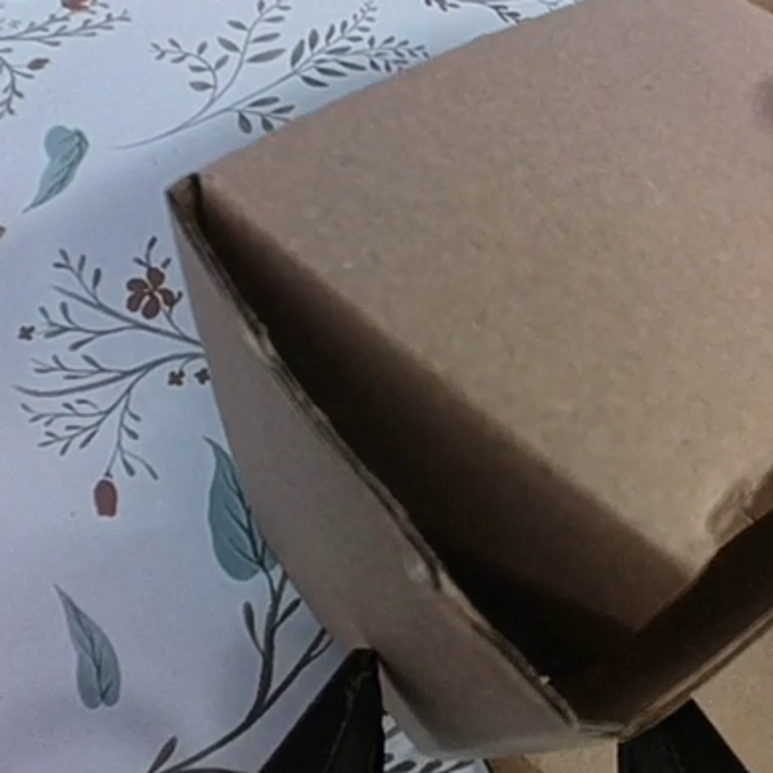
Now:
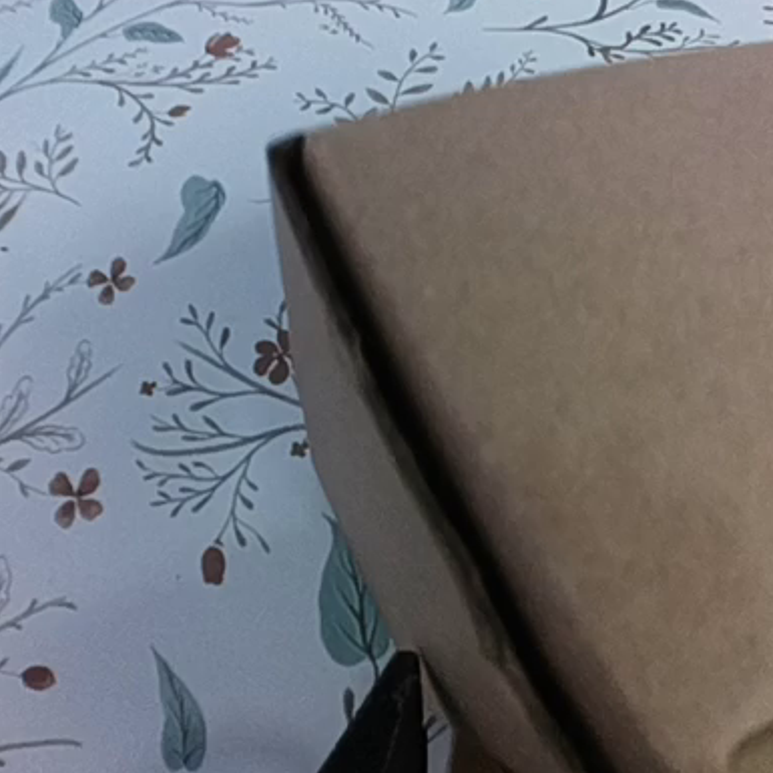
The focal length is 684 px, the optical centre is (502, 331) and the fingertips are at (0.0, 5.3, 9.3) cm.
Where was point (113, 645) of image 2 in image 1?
[17, 591]
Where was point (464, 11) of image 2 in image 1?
out of view
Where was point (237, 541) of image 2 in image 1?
[126, 471]
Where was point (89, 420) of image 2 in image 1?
out of view
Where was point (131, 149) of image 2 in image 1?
out of view
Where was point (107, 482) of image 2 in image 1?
out of view
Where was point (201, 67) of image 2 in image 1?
[58, 20]
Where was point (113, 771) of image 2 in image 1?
[35, 719]
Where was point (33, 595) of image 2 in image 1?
out of view
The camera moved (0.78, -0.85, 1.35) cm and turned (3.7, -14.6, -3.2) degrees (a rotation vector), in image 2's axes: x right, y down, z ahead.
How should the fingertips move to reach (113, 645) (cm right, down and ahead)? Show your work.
In image 1: (17, 591)
Lens distortion: too large to triangulate
Depth by eye: about 11.8 cm
Right of the camera: about -8.2 cm
Down from the camera: about 6.6 cm
From the fingertips = (right, down, depth) - fingertips = (-8.2, 6.6, 11.8) - (0.0, 5.3, 9.3) = (-8.2, 1.3, 2.5) cm
Between the fingers? no
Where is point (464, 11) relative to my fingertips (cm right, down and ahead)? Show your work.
In image 1: out of view, so can't triangulate
Depth by eye: about 21.9 cm
Right of the camera: about -1.3 cm
Down from the camera: about -11.1 cm
From the fingertips = (right, down, depth) - fingertips = (-1.3, -11.1, 21.9) - (0.0, 5.3, 9.3) = (-1.3, -16.4, 12.6) cm
Between the fingers? no
